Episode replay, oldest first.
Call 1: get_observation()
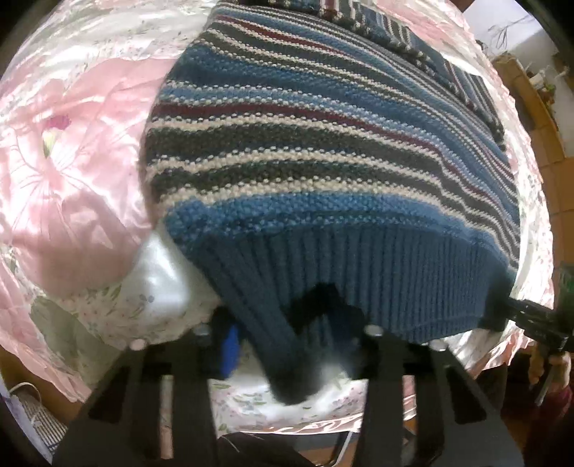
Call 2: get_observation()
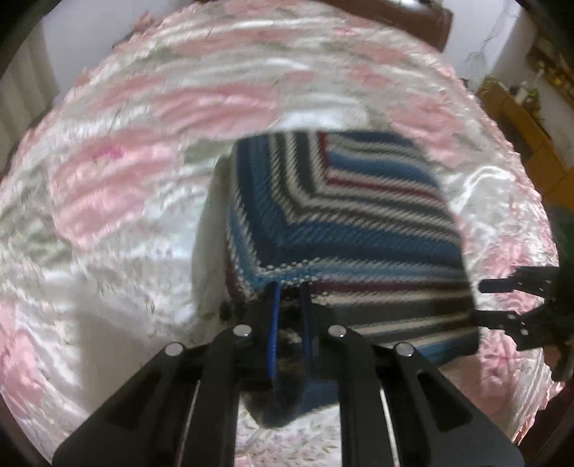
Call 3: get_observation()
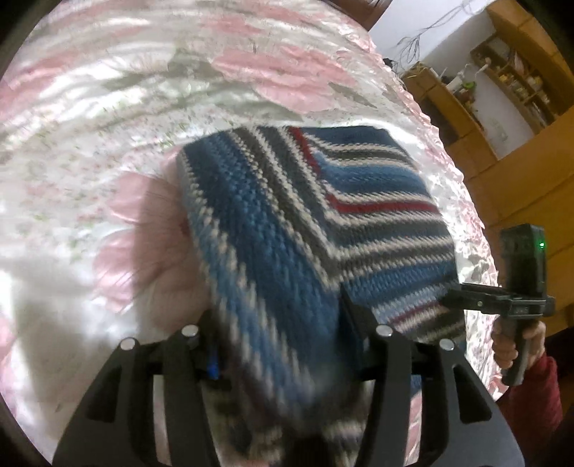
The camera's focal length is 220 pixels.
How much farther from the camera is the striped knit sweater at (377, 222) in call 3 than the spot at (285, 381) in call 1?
6.8cm

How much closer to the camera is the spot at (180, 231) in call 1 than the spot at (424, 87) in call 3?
124.0cm

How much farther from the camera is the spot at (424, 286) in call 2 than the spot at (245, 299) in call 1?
5.7cm

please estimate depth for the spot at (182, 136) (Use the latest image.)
about 17.7cm

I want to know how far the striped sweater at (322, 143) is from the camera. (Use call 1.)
about 12.2cm

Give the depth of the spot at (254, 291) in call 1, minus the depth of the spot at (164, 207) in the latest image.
-4.5cm

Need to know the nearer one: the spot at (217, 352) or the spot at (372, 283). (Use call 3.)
the spot at (217, 352)

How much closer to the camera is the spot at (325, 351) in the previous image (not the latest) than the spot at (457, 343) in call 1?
9.2cm

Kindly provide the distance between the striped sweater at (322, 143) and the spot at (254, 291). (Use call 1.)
about 9.1cm

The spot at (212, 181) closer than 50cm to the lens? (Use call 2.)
yes

